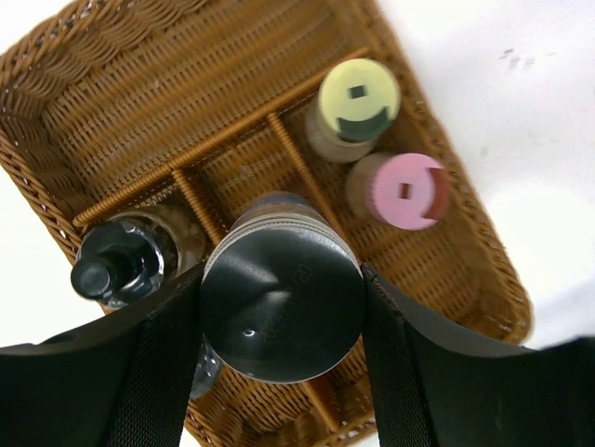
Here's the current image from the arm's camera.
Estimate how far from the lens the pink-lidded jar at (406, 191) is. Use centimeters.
22.1 centimeters
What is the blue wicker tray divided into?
The wicker tray is brown, not blue, and it's divided into compartments.
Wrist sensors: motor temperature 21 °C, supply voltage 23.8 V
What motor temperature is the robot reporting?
21 °C
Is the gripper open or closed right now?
It is partly open, with its fingers on either side of a round, dark-topped object.
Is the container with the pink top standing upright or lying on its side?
Standing upright
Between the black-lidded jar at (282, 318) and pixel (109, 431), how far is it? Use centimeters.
6.2 centimeters
